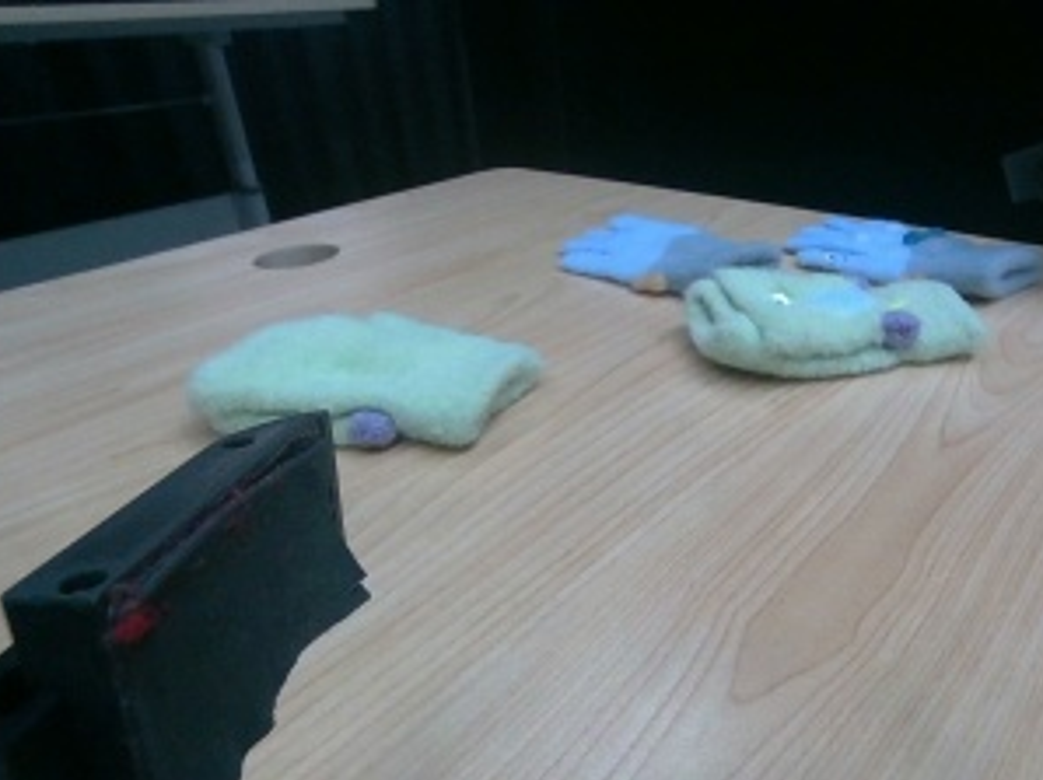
| the soft green fuzzy cloth toy at pixel (789, 323) major axis length | 12 centimeters |
| range to the soft green fuzzy cloth toy at pixel (789, 323) | 29 centimeters |
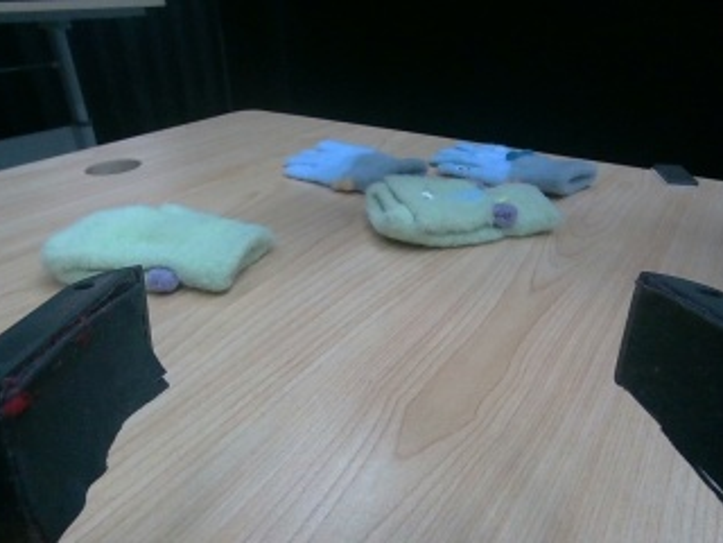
| range to the soft green fuzzy cloth toy at pixel (432, 211) | 29 centimeters |
